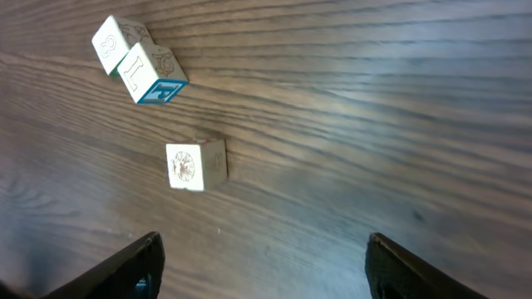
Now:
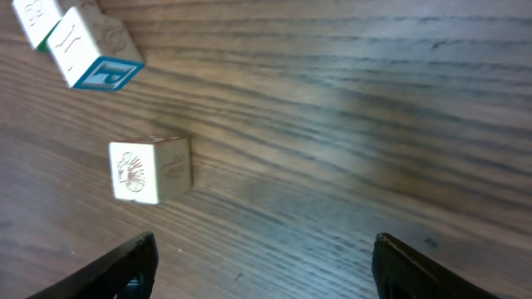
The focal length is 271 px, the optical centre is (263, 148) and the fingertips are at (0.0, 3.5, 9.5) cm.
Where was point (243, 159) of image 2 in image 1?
[268, 154]
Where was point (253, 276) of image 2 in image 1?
[278, 248]
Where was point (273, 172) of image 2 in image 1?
[291, 164]
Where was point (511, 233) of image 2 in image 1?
[479, 206]
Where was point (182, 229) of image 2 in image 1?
[220, 213]
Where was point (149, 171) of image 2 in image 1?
[197, 165]
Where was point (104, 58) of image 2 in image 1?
[160, 80]
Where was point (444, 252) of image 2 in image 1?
[428, 223]
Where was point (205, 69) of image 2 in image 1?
[236, 84]
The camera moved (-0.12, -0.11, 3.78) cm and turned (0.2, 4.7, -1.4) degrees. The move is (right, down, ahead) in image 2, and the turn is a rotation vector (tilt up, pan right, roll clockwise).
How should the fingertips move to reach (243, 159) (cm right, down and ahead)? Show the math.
Same point in image 1: (268, 154)
Lens distortion: small
Without the rotation = (268, 154) rotated by (-0.2, -4.7, 1.4) degrees = (246, 155)
Disparity in y = 155 − 159 = -4 px, too small to triangulate
Depth by eye ≈ 14.4 cm
Right of the camera = (x − centre x) × depth ÷ focal length = (243 − 263) × 14.4 ÷ 271 = -1.1 cm
Down from the camera = (y − centre y) × depth ÷ focal length = (159 − 148) × 14.4 ÷ 271 = 0.6 cm
From the fingertips = (right, down, depth) − fingertips = (-1.1, 0.6, 14.4) − (0.0, 3.5, 9.5) = (-1.1, -2.9, 4.9) cm
Between the fingers? no
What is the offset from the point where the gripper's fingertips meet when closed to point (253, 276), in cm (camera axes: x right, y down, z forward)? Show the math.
Same point in image 1: (278, 248)
Lens distortion: small
Without the rotation = (278, 248) rotated by (-0.2, -4.7, 1.4) degrees = (253, 249)
Disparity in y = 249 − 276 = -27 px
Pixels from centre = 249 − 148 = 101 px
Depth = (focal length × move down − pixels from centre × move ahead) ÷ disparity = (271 × (-0.11) − 101 × 3.78) ÷ (-27) = (-29.81 − 381.78) ÷ (-27) = -411.59 ÷ (-27) = 15.2 cm
Right of the camera = (x − centre x) × depth ÷ focal length = (253 − 263) × 15.2 ÷ 271 = -0.6 cm
Down from the camera = (y − centre y) × depth ÷ focal length = (276 − 148) × 15.2 ÷ 271 = 7.2 cm
From the fingertips = (right, down, depth) − fingertips = (-0.6, 7.2, 15.2) − (0.0, 3.5, 9.5) = (-0.6, 3.7, 5.7) cm
Between the fingers? no
